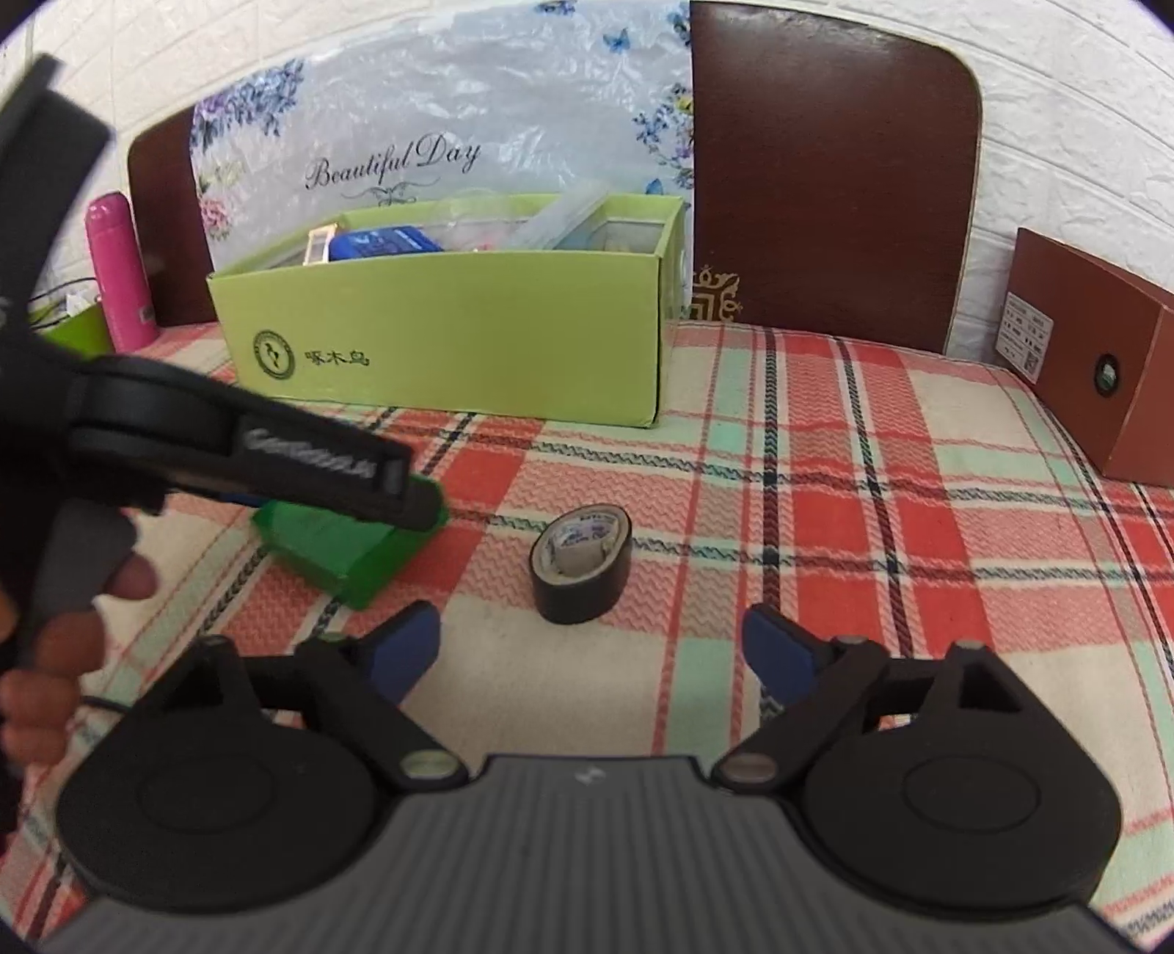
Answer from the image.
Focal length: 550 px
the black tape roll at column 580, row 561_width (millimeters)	35
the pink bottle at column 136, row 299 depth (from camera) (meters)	0.451
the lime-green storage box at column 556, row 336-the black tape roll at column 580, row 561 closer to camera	black tape roll
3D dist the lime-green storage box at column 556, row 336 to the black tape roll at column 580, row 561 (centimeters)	11.5
